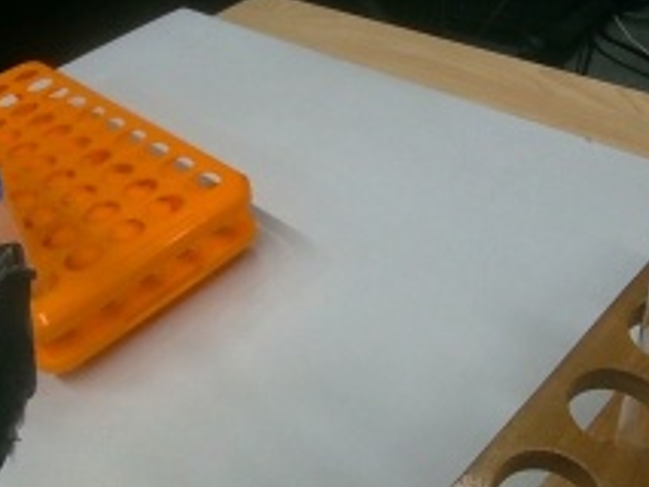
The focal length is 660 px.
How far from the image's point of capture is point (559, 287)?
306 mm

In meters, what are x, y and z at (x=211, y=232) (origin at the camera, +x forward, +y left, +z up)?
(0.305, 0.053, 0.005)

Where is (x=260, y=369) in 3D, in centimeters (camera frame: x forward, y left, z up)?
(29.0, 2.8, -5.5)

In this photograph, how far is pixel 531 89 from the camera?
0.472m

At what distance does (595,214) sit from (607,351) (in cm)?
18.1

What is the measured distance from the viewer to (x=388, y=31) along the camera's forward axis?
56.8 centimetres

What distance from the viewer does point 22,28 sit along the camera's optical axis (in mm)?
1040

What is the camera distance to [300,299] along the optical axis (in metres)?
0.318

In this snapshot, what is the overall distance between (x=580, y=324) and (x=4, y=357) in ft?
0.852

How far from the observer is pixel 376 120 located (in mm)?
427

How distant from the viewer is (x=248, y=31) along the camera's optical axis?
0.555 metres

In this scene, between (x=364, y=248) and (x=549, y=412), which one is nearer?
(x=549, y=412)

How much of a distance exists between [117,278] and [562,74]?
0.355 metres

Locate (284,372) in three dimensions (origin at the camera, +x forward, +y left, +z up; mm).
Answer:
(287, 18, -56)

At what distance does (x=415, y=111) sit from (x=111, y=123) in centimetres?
19.1

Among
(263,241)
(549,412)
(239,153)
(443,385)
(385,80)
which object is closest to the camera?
(549,412)

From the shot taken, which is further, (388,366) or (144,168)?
(144,168)

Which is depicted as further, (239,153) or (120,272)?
(239,153)

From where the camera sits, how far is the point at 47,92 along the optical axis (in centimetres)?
41.0

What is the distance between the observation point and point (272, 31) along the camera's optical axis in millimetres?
594

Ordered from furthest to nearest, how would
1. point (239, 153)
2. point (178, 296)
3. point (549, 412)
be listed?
point (239, 153) → point (178, 296) → point (549, 412)

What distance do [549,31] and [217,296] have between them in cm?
149.9

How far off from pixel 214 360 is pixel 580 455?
178 millimetres
